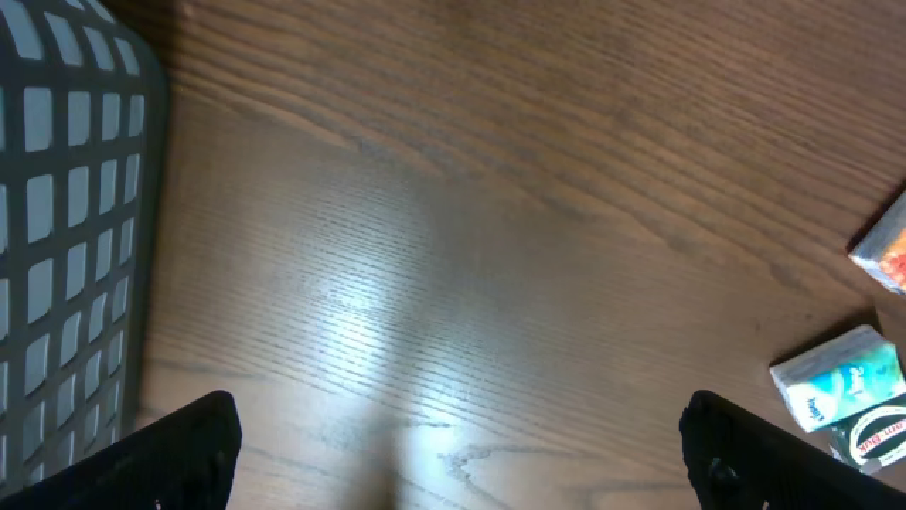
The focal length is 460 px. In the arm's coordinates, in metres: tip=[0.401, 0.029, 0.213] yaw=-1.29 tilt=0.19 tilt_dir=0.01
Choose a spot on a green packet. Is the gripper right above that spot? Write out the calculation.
Green packet: pixel (838, 380)
Spot straight below the gripper: (437, 219)
Error right in the image ≈ 0.287 m
Error up in the image ≈ -0.113 m
Image right, in the arm's axes = (cos(yaw), sin(yaw)) = (cos(-1.29), sin(-1.29)) = (0.277, -0.961)
Image up, in the arm's axes = (-sin(yaw), cos(yaw)) = (0.961, 0.277)
Move = error right × image right + error up × image up = 0.287 × (0.277, -0.961) + (-0.113) × (0.961, 0.277) = (-0.029, -0.307) m
Target = tip + move = (0.401, 0.029) + (-0.029, -0.307) = (0.372, -0.278) m
Length of the move = √((-0.029)² + (-0.307)²) = 0.308 m
Lined up (within 0.02 m)? 0.308 ≥ 0.02, so no
